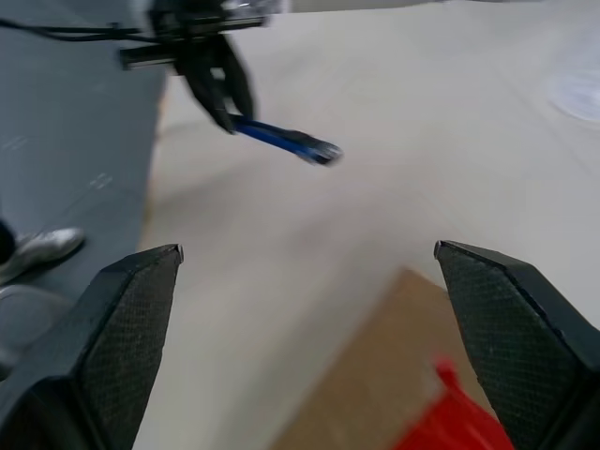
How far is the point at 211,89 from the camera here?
0.789ft

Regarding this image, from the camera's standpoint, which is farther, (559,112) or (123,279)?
(559,112)

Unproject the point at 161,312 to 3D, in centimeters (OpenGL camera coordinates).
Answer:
(-3.2, -2.1, -8.7)

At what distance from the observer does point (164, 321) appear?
9.1 centimetres

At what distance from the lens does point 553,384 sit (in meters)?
0.060

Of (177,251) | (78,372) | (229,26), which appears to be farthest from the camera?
(229,26)

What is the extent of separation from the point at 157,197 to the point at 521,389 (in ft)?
1.039

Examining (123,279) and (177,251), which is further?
(177,251)

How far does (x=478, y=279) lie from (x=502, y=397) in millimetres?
24

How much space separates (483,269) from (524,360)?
0.020 meters

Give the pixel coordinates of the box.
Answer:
(394,393)

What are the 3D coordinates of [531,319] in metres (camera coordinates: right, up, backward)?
(0.041, -0.017, -0.064)

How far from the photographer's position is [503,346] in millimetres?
71

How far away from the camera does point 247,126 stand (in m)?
0.258

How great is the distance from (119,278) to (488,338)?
0.076 meters

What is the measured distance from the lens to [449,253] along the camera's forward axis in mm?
98

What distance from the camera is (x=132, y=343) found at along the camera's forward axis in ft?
0.226

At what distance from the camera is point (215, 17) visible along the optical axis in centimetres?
23.4
